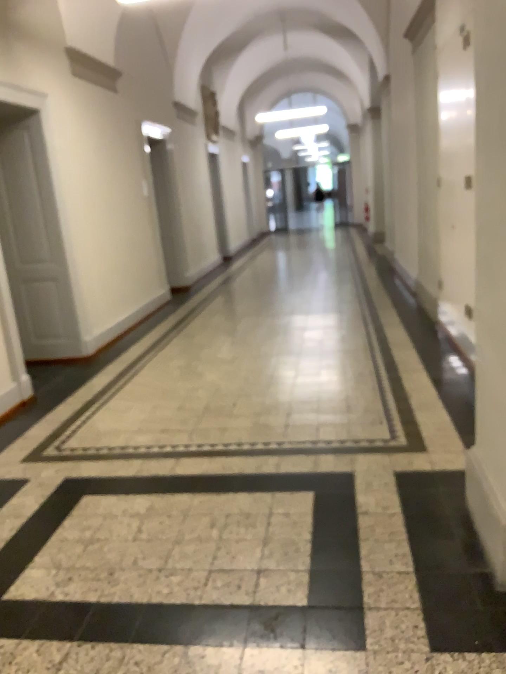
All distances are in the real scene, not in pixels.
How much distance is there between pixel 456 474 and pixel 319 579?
41.8 inches

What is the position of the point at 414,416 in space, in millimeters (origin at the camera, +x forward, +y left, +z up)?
(3594, -1014, -514)

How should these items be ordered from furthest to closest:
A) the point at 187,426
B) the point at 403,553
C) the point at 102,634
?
the point at 187,426 > the point at 403,553 > the point at 102,634

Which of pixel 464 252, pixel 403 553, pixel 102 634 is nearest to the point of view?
pixel 102 634

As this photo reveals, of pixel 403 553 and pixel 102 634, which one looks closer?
pixel 102 634

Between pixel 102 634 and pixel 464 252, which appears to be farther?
pixel 464 252

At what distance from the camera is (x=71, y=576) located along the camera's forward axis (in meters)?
2.33

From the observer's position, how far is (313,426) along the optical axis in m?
3.58

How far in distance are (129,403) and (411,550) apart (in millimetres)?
2582

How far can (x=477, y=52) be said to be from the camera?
6.37 ft

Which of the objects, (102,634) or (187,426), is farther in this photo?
(187,426)

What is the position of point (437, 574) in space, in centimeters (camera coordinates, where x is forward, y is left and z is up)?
(215, -70, -91)

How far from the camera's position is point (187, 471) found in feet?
10.4

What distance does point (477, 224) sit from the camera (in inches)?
79.5

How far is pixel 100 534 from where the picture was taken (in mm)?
2613

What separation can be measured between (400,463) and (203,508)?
3.52 feet

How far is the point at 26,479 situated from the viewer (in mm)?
3240

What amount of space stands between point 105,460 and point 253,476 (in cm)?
95

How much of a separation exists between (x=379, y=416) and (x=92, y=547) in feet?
6.39

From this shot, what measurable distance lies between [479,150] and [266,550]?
1775 mm

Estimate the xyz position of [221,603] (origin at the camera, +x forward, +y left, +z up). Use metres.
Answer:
(2.10, 0.12, -1.00)

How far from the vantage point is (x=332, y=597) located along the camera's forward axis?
209 centimetres

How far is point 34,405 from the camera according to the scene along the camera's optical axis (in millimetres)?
4426
